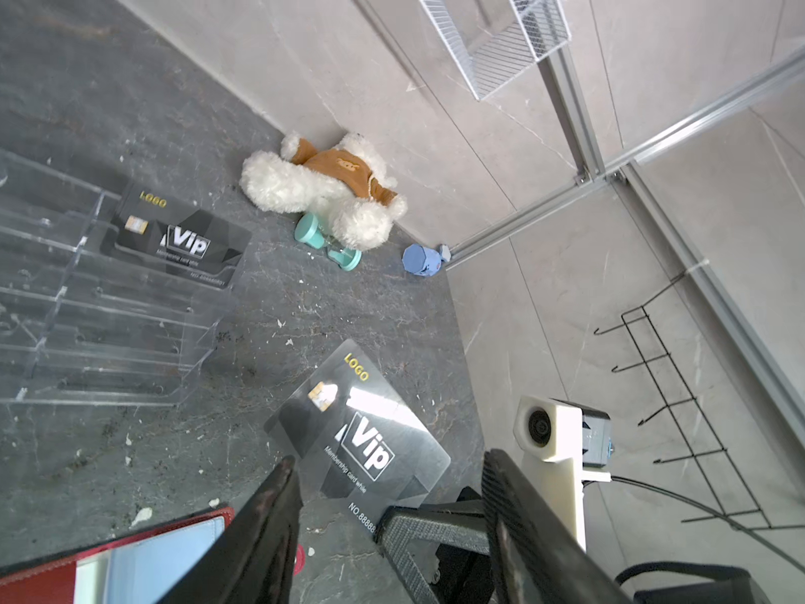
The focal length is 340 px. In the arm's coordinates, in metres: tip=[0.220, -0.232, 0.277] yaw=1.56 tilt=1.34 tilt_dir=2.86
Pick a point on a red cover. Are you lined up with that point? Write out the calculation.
Red cover: pixel (42, 584)
Where the gripper would land, going straight down: (87, 567)
Offset right in the picture ≈ -0.018 m
Offset up in the picture ≈ -0.008 m
Picture right, in the arm's axes = (cos(yaw), sin(yaw)) = (cos(1.56), sin(1.56)) = (0.011, 1.000)
Picture up, in the arm's axes = (-sin(yaw), cos(yaw)) = (-1.000, 0.011)
Move = offset right × picture right + offset up × picture up = -0.018 × (0.011, 1.000) + (-0.008) × (-1.000, 0.011) = (0.008, -0.018) m
Goal = tip + move = (0.220, -0.232) + (0.008, -0.018) = (0.228, -0.250) m
Length of the move = √(0.008² + (-0.018)²) = 0.01970 m
Lined up (within 0.02 m)? 0.01970 < 0.02, so yes
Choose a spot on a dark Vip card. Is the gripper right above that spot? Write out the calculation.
Dark Vip card: pixel (169, 231)
Where the gripper would land, going straight down: (87, 567)
Offset right in the picture ≈ -0.067 m (measured parallel to the ground, though from here the point appears right of the landing spot)
Offset up in the picture ≈ 0.172 m
Picture right, in the arm's axes = (cos(yaw), sin(yaw)) = (cos(1.56), sin(1.56)) = (0.011, 1.000)
Picture up, in the arm's axes = (-sin(yaw), cos(yaw)) = (-1.000, 0.011)
Move = offset right × picture right + offset up × picture up = -0.067 × (0.011, 1.000) + 0.172 × (-1.000, 0.011) = (-0.173, -0.065) m
Goal = tip + move = (0.220, -0.232) + (-0.173, -0.065) = (0.047, -0.297) m
Length of the move = √((-0.173)² + (-0.065)²) = 0.185 m
Lined up (within 0.02 m)? 0.185 ≥ 0.02, so no
